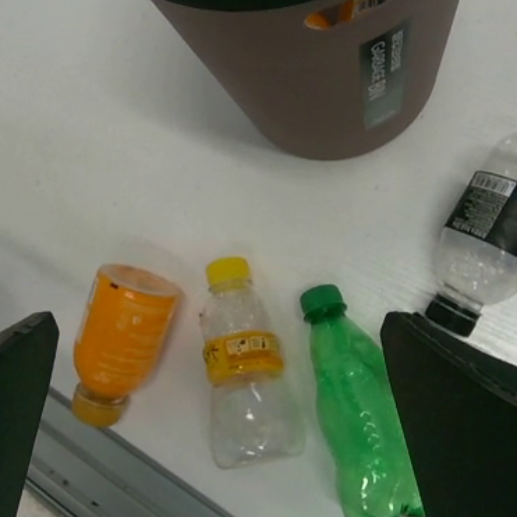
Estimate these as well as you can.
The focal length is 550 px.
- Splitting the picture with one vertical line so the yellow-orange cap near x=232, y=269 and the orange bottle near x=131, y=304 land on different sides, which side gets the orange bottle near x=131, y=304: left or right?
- left
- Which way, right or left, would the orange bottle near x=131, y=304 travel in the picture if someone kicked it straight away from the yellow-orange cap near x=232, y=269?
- left
